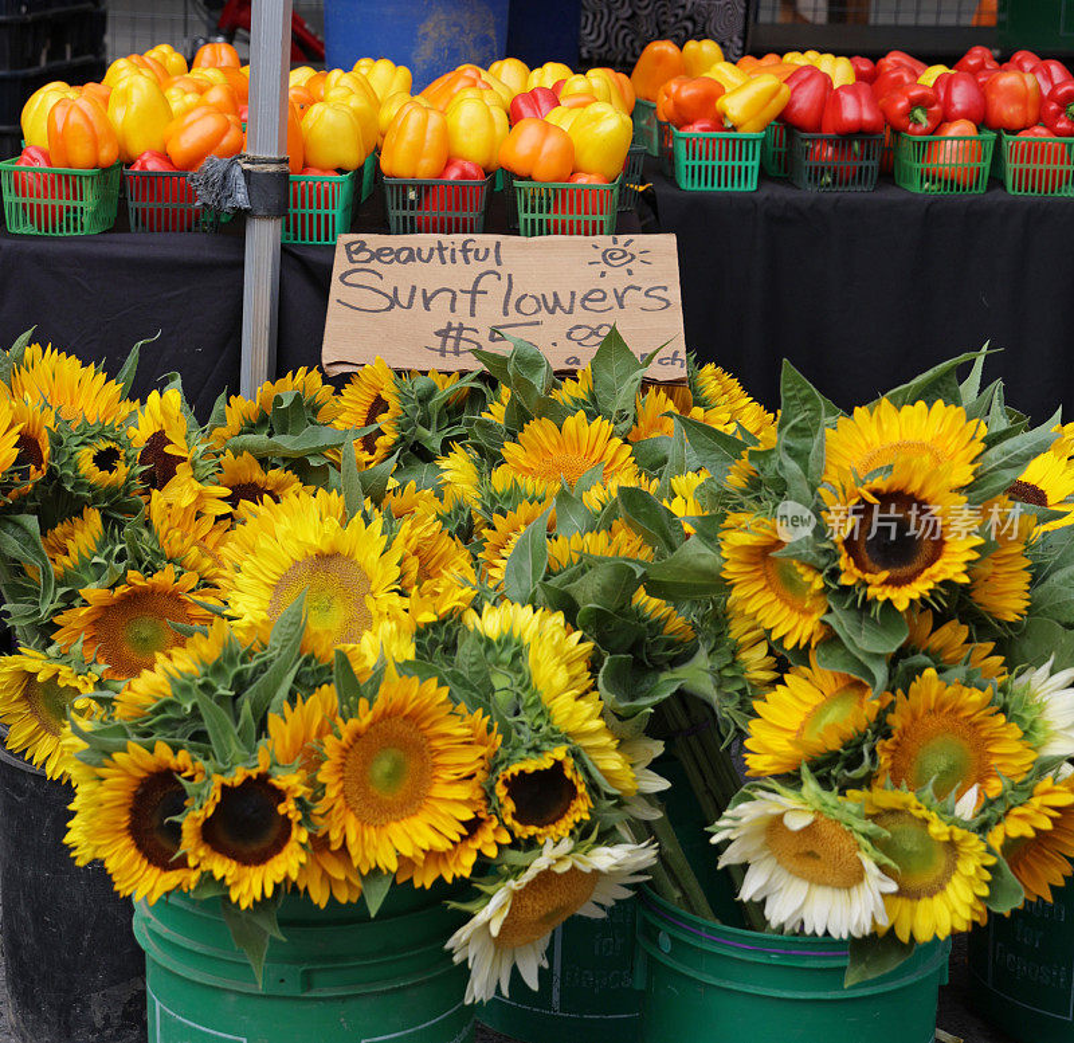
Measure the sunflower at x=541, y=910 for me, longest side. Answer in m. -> approx. 0.175 m
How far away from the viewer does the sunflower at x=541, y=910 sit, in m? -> approx. 1.710 m
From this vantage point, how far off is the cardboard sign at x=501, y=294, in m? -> approx. 2.461 m
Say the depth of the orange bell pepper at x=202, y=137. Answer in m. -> approx. 2.601 m
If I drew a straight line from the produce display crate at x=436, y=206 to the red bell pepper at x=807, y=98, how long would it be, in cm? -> approx. 60.7 cm
